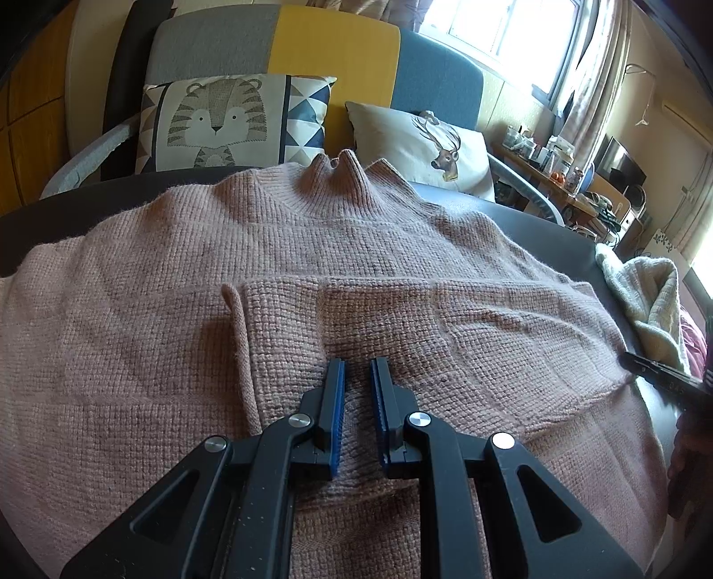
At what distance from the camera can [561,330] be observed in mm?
170

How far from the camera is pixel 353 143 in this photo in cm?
68.9

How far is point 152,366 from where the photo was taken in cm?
9.6

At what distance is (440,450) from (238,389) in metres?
0.077

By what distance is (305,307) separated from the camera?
0.125 meters

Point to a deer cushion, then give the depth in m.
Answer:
[424, 147], 0.644 m

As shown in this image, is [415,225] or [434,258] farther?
[415,225]

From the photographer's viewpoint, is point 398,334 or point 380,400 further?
point 398,334

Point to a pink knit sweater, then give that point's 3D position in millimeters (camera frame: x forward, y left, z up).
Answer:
(357, 250), at (176, -4, 31)

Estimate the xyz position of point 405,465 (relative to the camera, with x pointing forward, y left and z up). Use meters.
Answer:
(0.066, -0.015, -0.047)

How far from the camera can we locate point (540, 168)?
981 millimetres

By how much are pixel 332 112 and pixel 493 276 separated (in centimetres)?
67.1

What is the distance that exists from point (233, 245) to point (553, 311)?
0.815 ft

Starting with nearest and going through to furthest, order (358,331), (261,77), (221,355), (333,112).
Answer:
(221,355) → (358,331) → (261,77) → (333,112)

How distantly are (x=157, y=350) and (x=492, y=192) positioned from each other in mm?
960

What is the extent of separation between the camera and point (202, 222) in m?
0.158

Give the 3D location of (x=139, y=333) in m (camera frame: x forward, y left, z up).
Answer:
(0.103, 0.103, -0.017)

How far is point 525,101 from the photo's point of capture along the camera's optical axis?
967mm

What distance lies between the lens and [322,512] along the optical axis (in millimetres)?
75

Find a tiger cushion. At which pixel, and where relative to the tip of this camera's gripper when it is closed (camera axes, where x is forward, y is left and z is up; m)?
(223, 120), offset (0.356, 0.295, 0.443)
